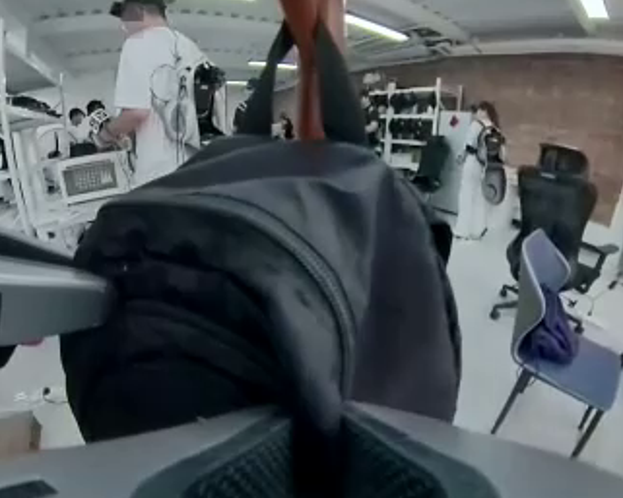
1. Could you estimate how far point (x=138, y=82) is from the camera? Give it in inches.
Approx. 41.9 in.
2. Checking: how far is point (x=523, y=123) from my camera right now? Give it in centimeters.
Approx. 344.0 cm.
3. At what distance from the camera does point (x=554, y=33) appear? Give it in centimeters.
Approx. 261.1 cm.
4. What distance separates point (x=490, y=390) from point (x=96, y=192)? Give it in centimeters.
Approx. 257.7 cm.
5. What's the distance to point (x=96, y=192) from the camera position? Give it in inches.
Approx. 64.1 in.
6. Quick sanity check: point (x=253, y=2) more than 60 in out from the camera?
Yep.
